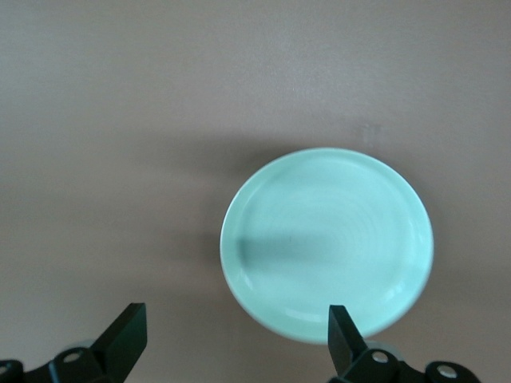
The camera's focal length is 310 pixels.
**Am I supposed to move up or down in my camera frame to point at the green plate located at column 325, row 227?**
up

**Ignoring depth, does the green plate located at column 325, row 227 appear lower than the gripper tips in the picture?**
no

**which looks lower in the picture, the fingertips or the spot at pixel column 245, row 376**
the spot at pixel column 245, row 376

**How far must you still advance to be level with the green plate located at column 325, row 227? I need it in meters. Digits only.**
0.120

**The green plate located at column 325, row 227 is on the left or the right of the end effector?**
right

